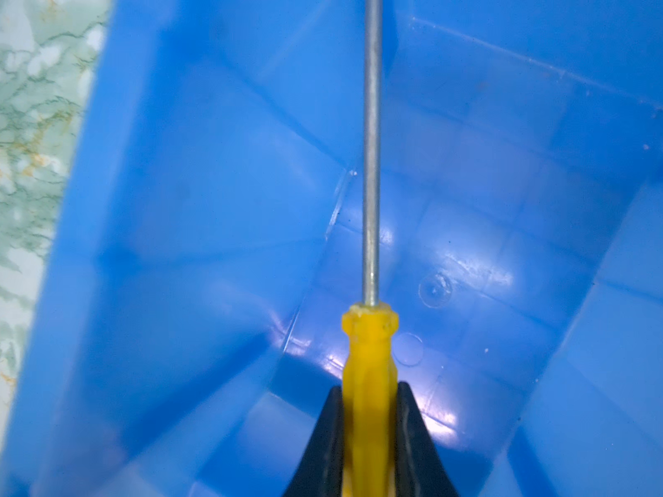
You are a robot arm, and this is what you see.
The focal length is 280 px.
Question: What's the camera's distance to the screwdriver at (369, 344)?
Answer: 8.0 cm

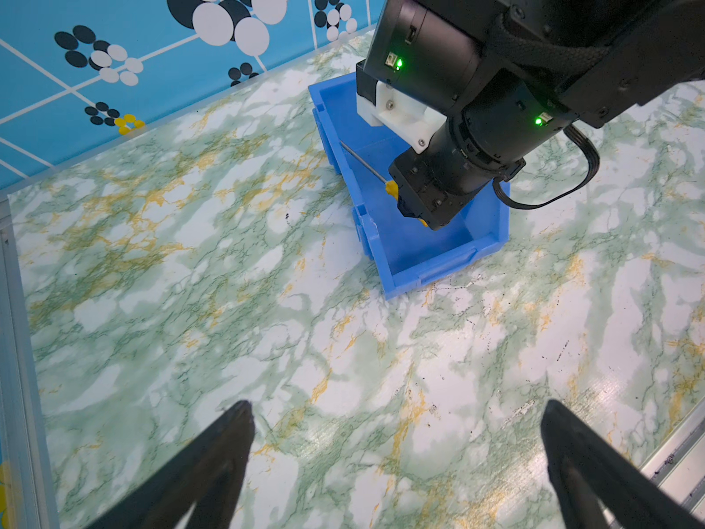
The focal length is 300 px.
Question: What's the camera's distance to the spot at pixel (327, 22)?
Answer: 53.6 cm

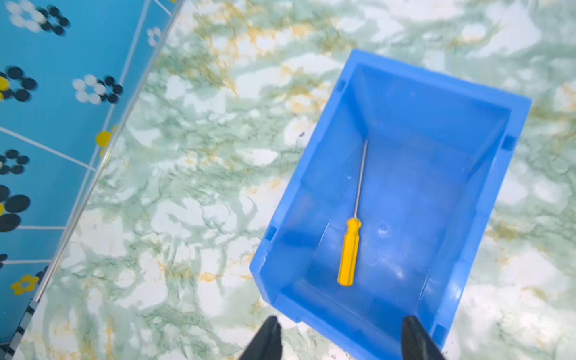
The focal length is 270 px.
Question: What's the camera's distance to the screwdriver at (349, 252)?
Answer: 29.2 cm

